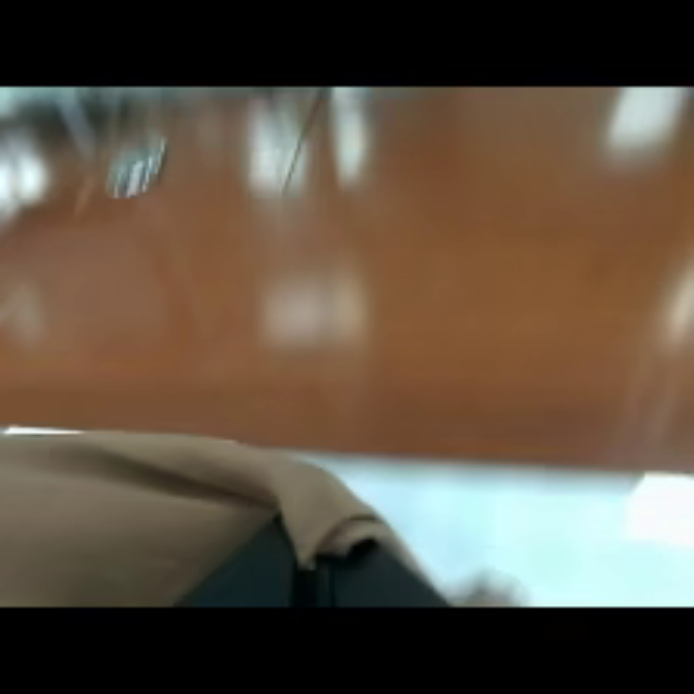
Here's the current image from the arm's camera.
The camera sees the point at (621, 494) at a depth of 26.0 in.
Looking through the camera, the point at (385, 506) is about 27.9 in away.
The image puts the point at (416, 487) at a depth of 28.4 in.
From the lens, the point at (497, 577) is about 25.3 in away.
The distance of the point at (385, 506) from the point at (621, 494) is about 8.6 in.
The camera depth at the point at (655, 515) is 25.2 in.
